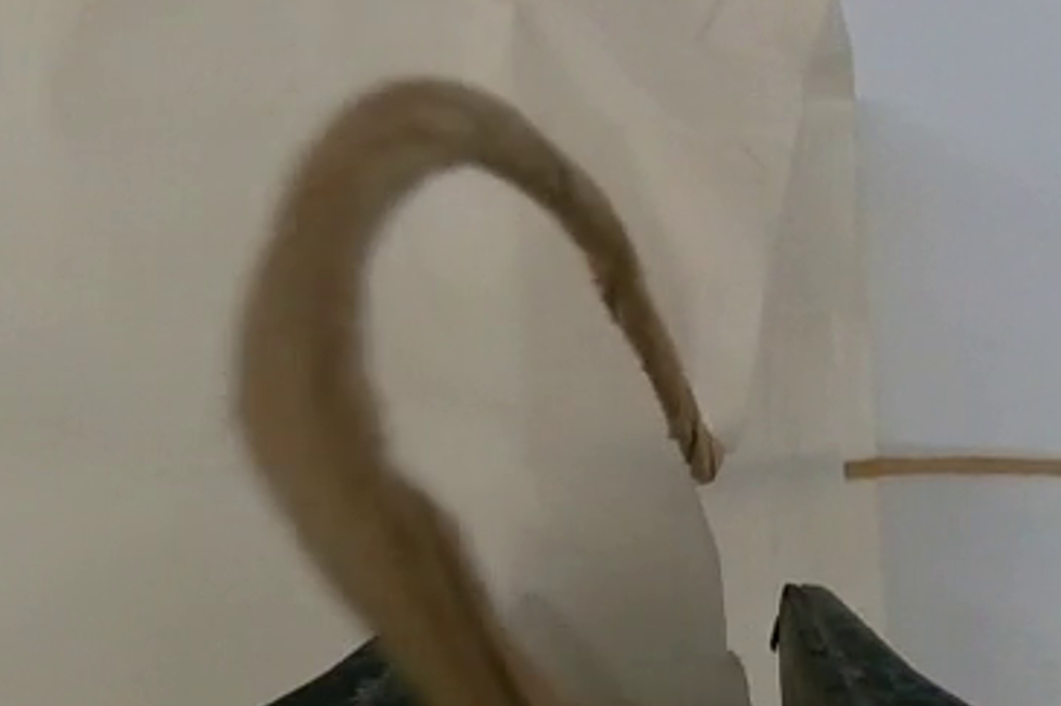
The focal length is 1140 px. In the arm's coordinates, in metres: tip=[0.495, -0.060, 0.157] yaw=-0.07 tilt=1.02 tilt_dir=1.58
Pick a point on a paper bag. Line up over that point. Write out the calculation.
Paper bag: pixel (24, 579)
Going straight down, the gripper lands at: (723, 615)
Gap right in the image ~ -0.186 m
Gap up in the image ~ 0.010 m
Image right, in the arm's axes = (cos(yaw), sin(yaw)) = (cos(-0.07), sin(-0.07)) = (0.998, -0.070)
Image up, in the arm's axes = (-sin(yaw), cos(yaw)) = (0.070, 0.998)
Move = gap right * image right + gap up * image up = -0.186 * (0.998, -0.070) + 0.010 * (0.070, 0.998) = (-0.185, 0.023) m
Target = tip + move = (0.495, -0.060) + (-0.185, 0.023) = (0.310, -0.037) m
Length of the move = sqrt((-0.185)**2 + 0.023**2) = 0.186 m
Lined up already (within 0.02 m)? 0.186 >= 0.02, so no
